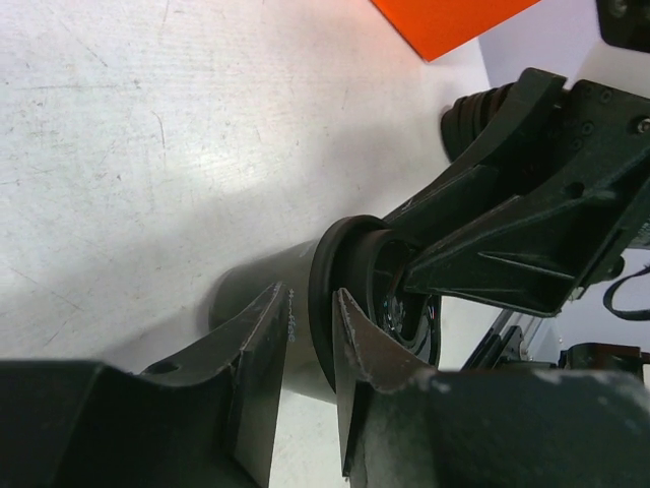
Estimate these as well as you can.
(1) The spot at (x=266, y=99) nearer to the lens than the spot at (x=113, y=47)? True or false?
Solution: False
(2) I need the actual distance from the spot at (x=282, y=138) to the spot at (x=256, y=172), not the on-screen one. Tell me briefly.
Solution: It comes to 4 cm.
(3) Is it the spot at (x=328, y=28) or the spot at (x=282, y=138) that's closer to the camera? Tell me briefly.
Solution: The spot at (x=282, y=138) is nearer.
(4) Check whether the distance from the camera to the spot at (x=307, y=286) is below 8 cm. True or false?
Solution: False
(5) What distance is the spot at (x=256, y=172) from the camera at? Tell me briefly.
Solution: Somewhere near 26 cm.
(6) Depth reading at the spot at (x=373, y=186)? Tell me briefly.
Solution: 36 cm, roughly.
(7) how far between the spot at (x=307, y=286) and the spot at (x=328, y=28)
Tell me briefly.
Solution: Best guess: 27 cm.
